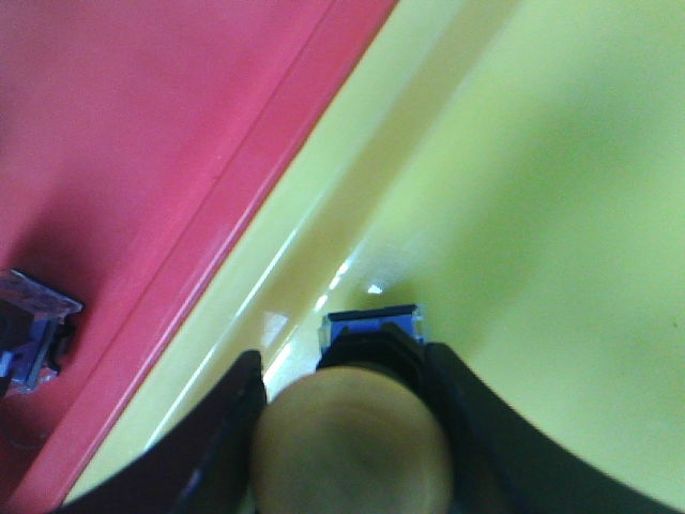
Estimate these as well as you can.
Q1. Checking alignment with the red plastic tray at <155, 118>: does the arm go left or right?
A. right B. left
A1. B.

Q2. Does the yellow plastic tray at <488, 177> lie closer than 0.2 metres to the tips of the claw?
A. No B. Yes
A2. B.

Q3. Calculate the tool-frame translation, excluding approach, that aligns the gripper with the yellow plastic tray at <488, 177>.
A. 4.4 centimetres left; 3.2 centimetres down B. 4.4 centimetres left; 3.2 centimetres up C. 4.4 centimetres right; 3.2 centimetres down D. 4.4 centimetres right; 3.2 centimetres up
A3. D.

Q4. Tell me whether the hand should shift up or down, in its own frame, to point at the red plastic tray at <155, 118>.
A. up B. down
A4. A.

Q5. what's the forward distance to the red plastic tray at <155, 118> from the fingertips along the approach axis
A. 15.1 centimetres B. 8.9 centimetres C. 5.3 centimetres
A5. B.

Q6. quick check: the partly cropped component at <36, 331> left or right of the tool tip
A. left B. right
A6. A.

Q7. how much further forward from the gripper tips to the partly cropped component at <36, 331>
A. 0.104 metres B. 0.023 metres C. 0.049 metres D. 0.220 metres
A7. C.

